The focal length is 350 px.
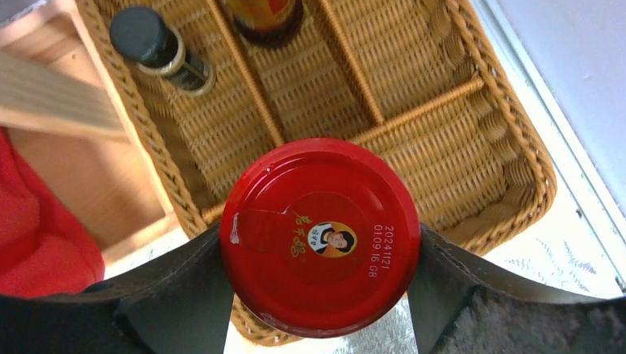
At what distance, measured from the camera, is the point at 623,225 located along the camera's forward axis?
1.062ft

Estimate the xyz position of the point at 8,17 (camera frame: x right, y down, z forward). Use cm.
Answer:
(-33.5, -17.6, 39.3)

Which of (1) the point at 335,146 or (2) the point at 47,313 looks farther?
(1) the point at 335,146

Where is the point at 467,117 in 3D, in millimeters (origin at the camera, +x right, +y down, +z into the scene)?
(149, -57, 332)

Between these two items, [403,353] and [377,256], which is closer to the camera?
[377,256]

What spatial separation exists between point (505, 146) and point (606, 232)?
0.459 ft

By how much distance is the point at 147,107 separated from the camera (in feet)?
1.01

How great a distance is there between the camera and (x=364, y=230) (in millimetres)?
109

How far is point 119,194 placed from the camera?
1.177ft

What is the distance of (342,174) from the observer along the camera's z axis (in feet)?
0.36

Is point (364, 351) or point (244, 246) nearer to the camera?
point (244, 246)

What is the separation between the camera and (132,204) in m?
0.36

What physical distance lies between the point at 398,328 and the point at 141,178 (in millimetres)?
297

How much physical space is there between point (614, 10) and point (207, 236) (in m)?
0.43

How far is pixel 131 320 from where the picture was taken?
6.2cm

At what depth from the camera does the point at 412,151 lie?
338mm

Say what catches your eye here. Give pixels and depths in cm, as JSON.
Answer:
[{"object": "basket", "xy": [511, 153], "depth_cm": 30.3}, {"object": "red-lidded jar", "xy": [320, 217], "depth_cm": 10.9}]

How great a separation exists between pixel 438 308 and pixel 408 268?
0.02 metres
